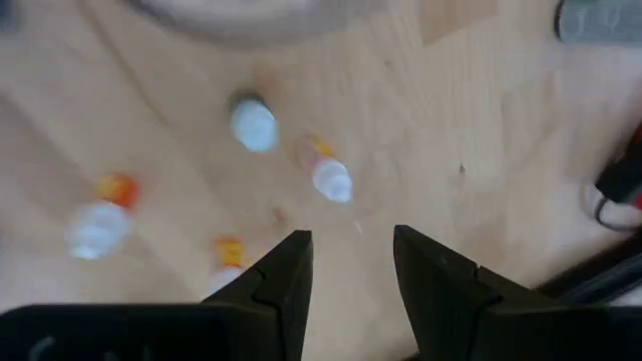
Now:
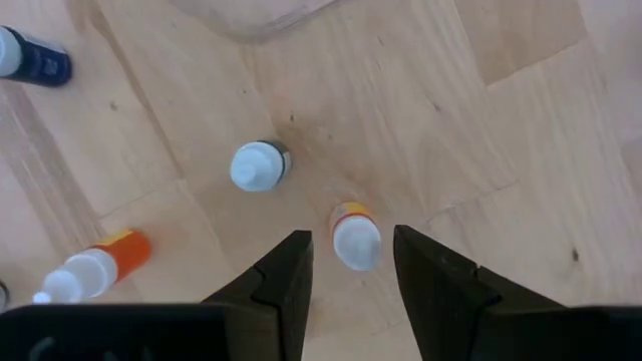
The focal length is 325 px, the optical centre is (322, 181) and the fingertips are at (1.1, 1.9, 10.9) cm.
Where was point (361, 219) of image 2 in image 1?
[335, 163]
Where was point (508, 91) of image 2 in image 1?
[439, 50]
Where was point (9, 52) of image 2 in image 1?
out of view
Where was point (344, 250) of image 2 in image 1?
[326, 188]
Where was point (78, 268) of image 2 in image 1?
[105, 222]
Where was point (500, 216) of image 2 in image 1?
[420, 146]
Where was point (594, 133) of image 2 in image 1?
[488, 86]
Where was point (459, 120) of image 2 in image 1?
[402, 73]
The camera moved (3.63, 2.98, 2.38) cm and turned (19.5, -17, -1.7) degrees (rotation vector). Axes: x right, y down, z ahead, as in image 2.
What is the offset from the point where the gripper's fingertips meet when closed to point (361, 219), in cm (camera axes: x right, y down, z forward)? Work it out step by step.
Same point in image 1: (335, 163)
Lens distortion: small
Without the rotation = (335, 163) rotated by (-19.5, 17, 1.7) degrees = (438, 281)
Disparity in x = 438 − 361 = 77 px
Pixels from centre = 438 − 322 = 116 px
Depth = (focal length × move right − pixels from centre × move ahead) / disparity = (325 × 3.63 − 116 × 2.38) / 77 = (1179.75 − 276.08) / 77 = 903.67 / 77 = 11.7 cm
Right of the camera = (x − centre x) × depth / focal length = (361 − 322) × 11.7 / 325 = 1.4 cm
Down from the camera = (y − centre y) × depth / focal length = (219 − 181) × 11.7 / 325 = 1.4 cm
Offset = (right, down, depth) − fingertips = (1.4, 1.4, 11.7) − (1.1, 1.9, 10.9) = (0.3, -0.5, 0.8) cm
Between the fingers? maybe
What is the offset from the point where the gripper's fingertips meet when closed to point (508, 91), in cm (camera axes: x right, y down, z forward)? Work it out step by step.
Same point in image 1: (439, 50)
Lens distortion: small
Without the rotation = (439, 50) rotated by (-19.5, 17, 1.7) degrees = (553, 162)
Disparity in y = 162 − 91 = 71 px
Pixels from centre = 162 − 181 = -19 px
Depth = (focal length × move down − pixels from centre × move ahead) / disparity = (325 × 2.98 − (-19) × 2.38) / 71 = (968.5 − (-45.22)) / 71 = 1013.72 / 71 = 14.3 cm
Right of the camera = (x − centre x) × depth / focal length = (508 − 322) × 14.3 / 325 = 8.2 cm
Down from the camera = (y − centre y) × depth / focal length = (91 − 181) × 14.3 / 325 = -4.0 cm
Offset = (right, down, depth) − fingertips = (8.2, -4.0, 14.3) − (1.1, 1.9, 10.9) = (7.1, -5.9, 3.4) cm
Between the fingers? no
